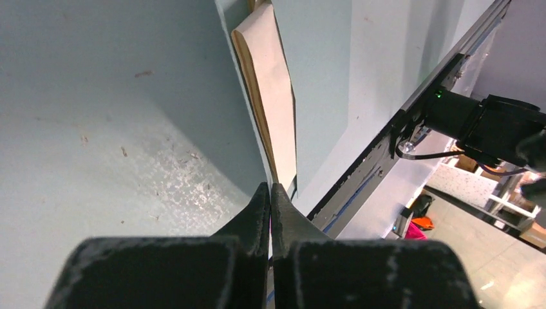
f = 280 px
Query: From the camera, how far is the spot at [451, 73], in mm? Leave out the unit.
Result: 442
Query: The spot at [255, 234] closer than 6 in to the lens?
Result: yes
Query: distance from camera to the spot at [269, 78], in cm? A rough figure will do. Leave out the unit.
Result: 15
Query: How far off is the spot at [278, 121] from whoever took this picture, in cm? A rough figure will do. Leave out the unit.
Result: 17
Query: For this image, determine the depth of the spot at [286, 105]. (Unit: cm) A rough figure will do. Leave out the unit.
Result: 17
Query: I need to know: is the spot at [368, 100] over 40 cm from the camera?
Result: no
